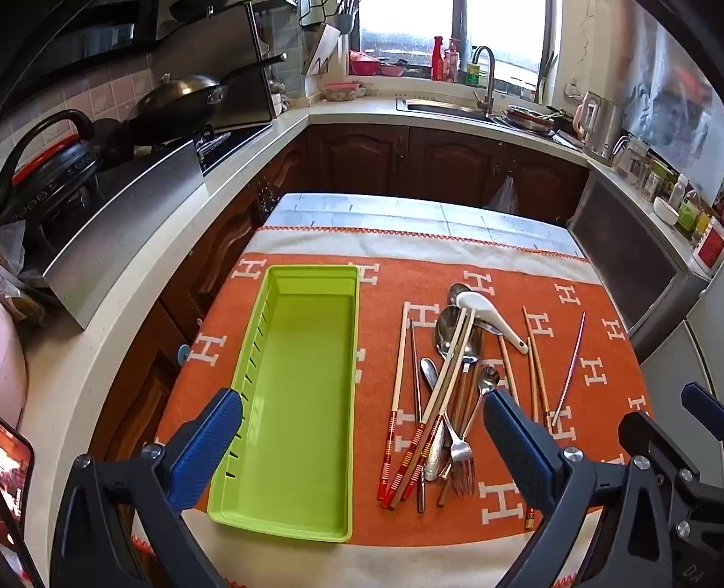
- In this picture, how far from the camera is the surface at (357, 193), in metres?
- 1.050 m
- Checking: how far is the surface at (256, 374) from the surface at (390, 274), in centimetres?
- 22.8 cm
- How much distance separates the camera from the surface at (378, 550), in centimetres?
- 17.4 cm
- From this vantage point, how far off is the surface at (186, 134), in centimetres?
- 55.8 cm
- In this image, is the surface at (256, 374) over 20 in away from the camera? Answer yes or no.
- no
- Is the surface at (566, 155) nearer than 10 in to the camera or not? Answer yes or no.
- no
